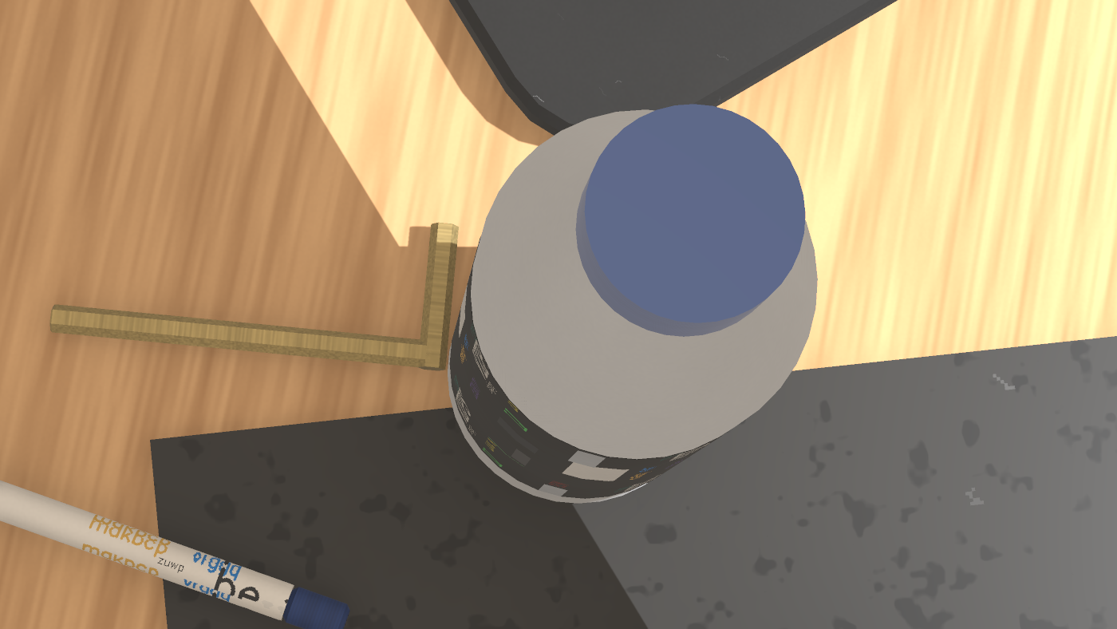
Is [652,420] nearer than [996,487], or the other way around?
[652,420]

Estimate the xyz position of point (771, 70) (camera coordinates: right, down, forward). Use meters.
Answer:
(0.045, -0.052, 0.490)

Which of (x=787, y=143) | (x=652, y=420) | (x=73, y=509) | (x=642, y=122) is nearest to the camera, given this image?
(x=642, y=122)

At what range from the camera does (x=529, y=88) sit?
483 millimetres

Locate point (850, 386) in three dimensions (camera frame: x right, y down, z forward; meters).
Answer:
(0.062, 0.015, 0.487)

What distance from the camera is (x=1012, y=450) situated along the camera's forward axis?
48.7 cm

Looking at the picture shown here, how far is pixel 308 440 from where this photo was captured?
0.47m

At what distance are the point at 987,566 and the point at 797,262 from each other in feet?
0.51

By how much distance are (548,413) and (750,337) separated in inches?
1.45

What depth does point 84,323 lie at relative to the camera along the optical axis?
47.3 cm

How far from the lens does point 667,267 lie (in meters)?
0.31

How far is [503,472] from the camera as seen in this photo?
46.8cm

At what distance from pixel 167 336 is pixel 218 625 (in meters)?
0.06

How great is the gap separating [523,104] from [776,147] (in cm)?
17.6

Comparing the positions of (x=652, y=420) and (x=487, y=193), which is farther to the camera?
(x=487, y=193)

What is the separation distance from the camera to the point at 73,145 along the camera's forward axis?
0.48 m

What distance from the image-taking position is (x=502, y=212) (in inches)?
14.08
